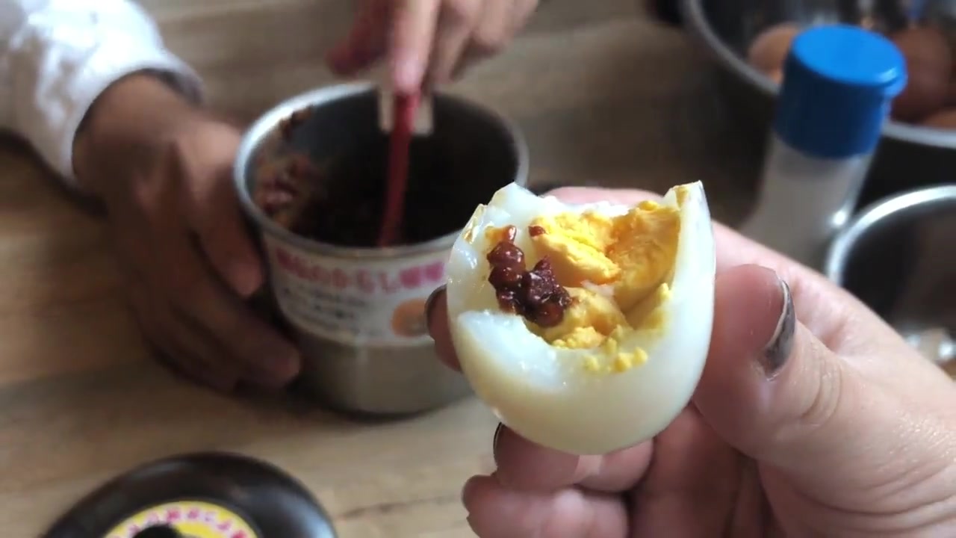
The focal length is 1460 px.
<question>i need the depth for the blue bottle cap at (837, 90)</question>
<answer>approximately 555 millimeters</answer>
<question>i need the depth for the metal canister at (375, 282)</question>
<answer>approximately 507 millimeters</answer>
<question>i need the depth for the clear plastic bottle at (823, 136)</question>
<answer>approximately 570 millimeters</answer>
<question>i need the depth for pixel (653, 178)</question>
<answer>approximately 656 millimeters</answer>
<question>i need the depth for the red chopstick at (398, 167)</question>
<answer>approximately 552 millimeters</answer>
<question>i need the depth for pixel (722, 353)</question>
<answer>approximately 417 millimeters</answer>
